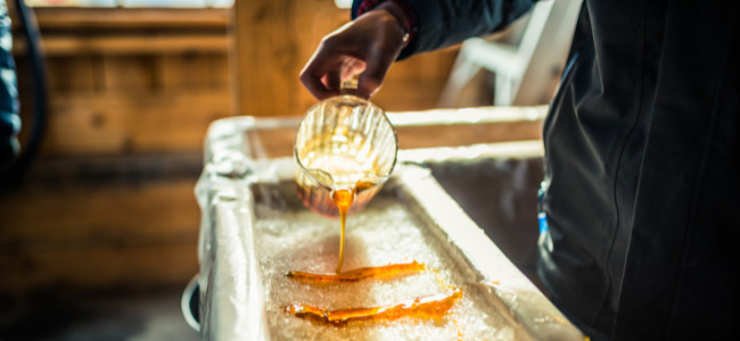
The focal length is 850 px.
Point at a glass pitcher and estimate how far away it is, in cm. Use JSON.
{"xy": [343, 154], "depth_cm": 81.9}
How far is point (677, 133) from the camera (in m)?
0.61
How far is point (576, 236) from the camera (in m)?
0.75
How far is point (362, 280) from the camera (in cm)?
73.6
